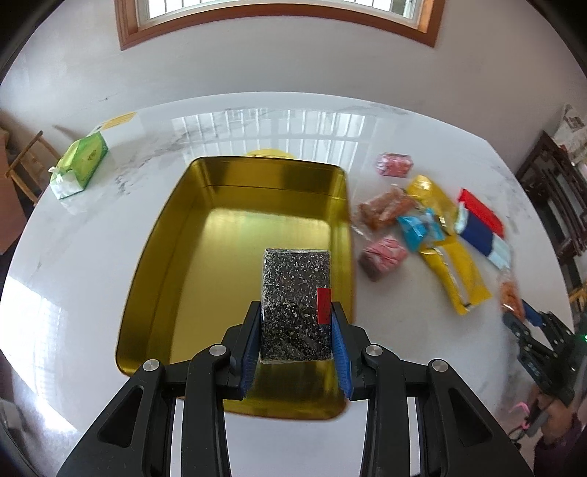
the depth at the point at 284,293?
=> I'd say 11.1 cm.
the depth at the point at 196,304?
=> I'd say 20.0 cm.
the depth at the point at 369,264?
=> I'd say 21.5 cm.
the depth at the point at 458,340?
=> I'd say 18.8 cm.
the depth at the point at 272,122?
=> I'd say 37.8 cm.
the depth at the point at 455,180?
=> I'd say 33.4 cm.
